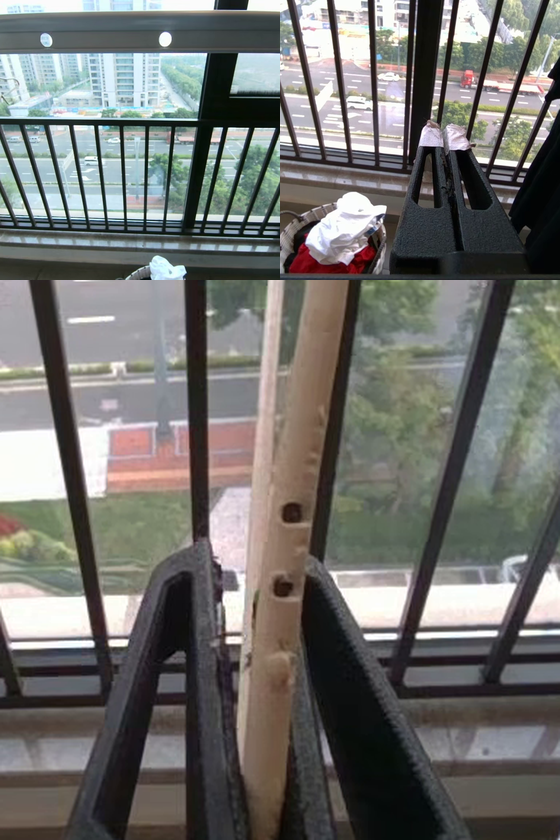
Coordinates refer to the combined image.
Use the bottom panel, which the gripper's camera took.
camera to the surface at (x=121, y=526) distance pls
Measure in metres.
Maybe 1.09 metres.
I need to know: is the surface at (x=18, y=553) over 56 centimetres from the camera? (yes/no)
Yes.
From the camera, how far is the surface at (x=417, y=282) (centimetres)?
Looks like 86 centimetres.
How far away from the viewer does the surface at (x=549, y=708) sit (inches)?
It's about 56 inches away.
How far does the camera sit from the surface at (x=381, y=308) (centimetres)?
88 centimetres from the camera.
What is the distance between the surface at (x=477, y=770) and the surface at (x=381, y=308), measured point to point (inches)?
It's about 29 inches.
